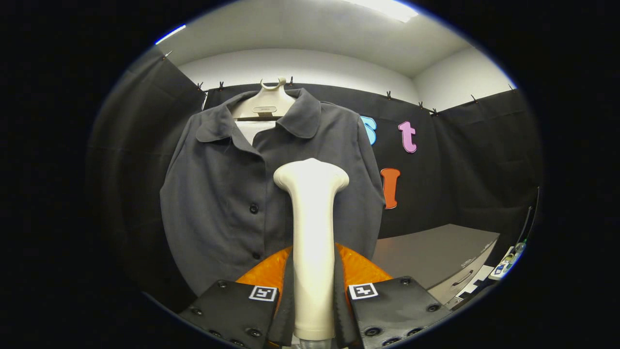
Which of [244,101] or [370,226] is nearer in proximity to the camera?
[370,226]

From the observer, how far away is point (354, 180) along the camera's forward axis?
28.3cm

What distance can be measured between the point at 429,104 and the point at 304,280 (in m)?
2.694

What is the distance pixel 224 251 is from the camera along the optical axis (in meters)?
0.230

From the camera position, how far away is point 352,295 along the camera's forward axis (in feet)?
0.188

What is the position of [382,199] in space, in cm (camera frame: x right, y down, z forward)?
(12.7, 4.0, 27.4)

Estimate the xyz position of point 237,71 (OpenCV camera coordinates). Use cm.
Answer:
(-86.4, -140.6, 119.8)

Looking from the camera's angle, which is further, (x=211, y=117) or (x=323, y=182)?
(x=211, y=117)

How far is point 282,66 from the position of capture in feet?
4.334

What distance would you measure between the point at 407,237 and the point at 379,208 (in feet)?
1.154

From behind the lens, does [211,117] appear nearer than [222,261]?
No

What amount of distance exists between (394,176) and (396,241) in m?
0.697

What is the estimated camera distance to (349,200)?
273 millimetres

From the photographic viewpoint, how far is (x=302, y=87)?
1005 mm

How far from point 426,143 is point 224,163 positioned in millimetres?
1447

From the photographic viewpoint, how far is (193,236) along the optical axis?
217mm

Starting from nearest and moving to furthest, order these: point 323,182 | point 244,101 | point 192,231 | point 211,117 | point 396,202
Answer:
point 323,182 → point 192,231 → point 211,117 → point 244,101 → point 396,202

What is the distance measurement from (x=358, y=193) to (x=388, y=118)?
1094 millimetres

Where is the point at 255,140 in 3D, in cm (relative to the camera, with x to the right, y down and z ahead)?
(-10.6, -8.2, 26.4)

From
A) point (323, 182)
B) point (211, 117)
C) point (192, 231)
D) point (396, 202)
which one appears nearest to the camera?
point (323, 182)

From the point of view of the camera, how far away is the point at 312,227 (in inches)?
5.08

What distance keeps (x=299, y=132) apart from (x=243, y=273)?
1.046ft

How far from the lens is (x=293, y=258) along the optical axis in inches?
4.31
